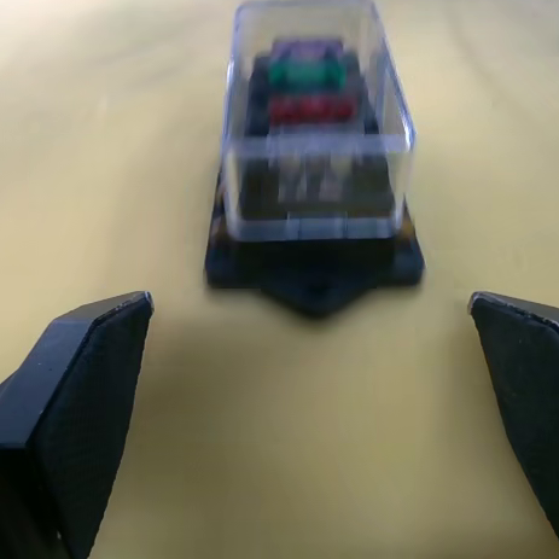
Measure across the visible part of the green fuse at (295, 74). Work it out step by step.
Real size ≈ 2.0 cm
Opposite edges: (269, 74), (344, 74)
Apparent size = 344 − 269 = 75 px
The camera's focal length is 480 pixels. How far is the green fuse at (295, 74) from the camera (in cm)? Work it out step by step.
Depth = focal length × real size ÷ apparent size = 480 × 2.0 ÷ 75 = 12.8 cm
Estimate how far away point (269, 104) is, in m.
0.123
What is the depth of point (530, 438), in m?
0.079
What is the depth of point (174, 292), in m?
0.121
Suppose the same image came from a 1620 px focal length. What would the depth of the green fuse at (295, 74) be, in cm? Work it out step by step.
Depth = focal length × real size ÷ apparent size = 1620 × 2.0 ÷ 75 = 43.2 cm
